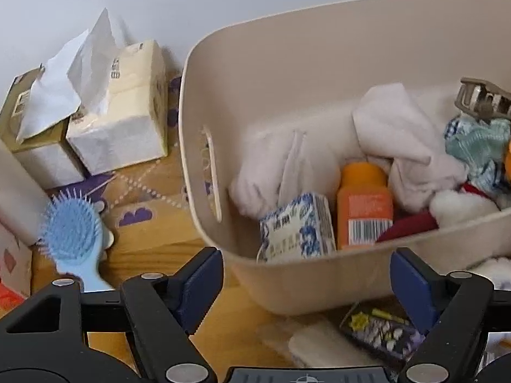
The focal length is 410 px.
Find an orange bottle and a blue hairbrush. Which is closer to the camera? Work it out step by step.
Orange bottle: pixel (364, 204), depth ≈ 26.2 cm
Blue hairbrush: pixel (72, 232), depth ≈ 29.5 cm
Depths: 26.2 < 29.5
Closer: orange bottle
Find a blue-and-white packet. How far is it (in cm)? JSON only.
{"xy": [298, 229], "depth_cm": 25.3}
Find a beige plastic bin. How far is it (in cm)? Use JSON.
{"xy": [419, 40], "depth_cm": 33.9}
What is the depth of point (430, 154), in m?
0.274
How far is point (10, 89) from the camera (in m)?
0.364
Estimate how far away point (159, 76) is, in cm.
38.8
